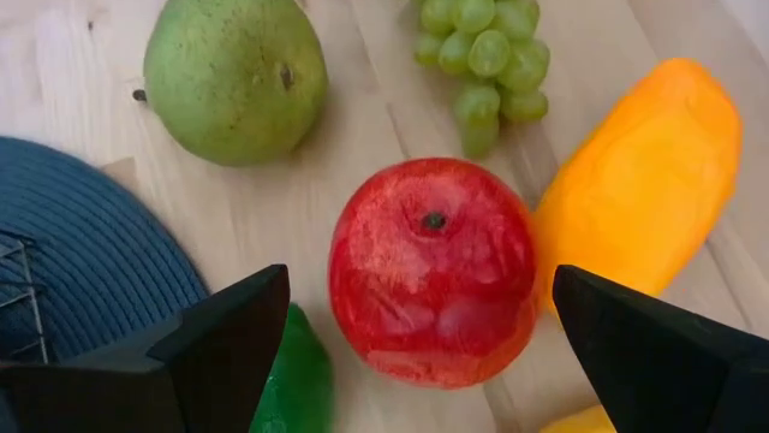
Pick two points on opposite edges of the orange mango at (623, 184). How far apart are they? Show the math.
Actual span ≈ 5.3 cm
Edges: (581, 147), (697, 249)
Span in pixels = √((697 − 581)² + (249 − 147)²) = 154 px
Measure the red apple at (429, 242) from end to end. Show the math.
Actual span ≈ 7.4 cm
Edges: (425, 159), (438, 386)
Span in pixels = √((438 − 425)² + (386 − 159)²) = 227 px
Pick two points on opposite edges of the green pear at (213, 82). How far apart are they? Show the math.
Actual span ≈ 7.3 cm
Edges: (145, 82), (327, 82)
Span in pixels = 327 − 145 = 182 px
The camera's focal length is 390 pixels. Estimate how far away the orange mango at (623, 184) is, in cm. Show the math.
Depth = focal length × actual span ÷ span in pixels = 390 × 5.3 ÷ 154 = 13.4 cm
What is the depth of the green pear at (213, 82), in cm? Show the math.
Depth = focal length × actual span ÷ span in pixels = 390 × 7.3 ÷ 182 = 15.6 cm
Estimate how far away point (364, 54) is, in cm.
21.3
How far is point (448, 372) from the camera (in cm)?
12.1
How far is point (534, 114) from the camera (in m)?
0.173
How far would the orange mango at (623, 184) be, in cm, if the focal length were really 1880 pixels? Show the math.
Depth = focal length × actual span ÷ span in pixels = 1880 × 5.3 ÷ 154 = 64.7 cm
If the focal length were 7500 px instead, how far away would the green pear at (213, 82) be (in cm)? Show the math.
Depth = focal length × actual span ÷ span in pixels = 7500 × 7.3 ÷ 182 = 300.8 cm
